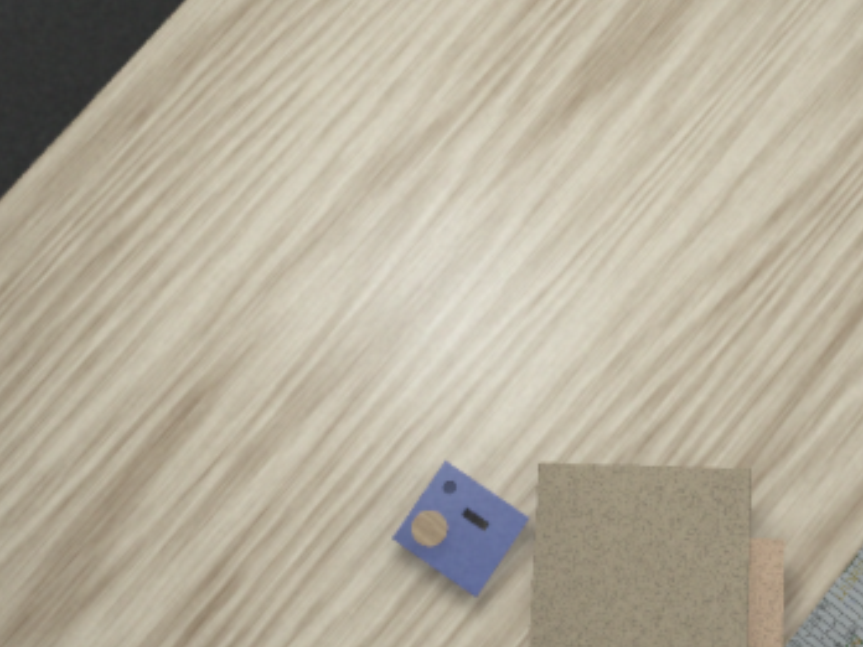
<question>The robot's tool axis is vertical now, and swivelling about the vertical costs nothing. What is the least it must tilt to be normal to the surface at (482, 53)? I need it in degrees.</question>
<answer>0</answer>
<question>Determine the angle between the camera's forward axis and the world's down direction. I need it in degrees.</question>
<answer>11</answer>
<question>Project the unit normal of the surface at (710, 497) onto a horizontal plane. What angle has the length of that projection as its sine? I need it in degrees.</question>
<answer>25</answer>
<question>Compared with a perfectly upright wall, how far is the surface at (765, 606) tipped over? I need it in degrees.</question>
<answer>90</answer>
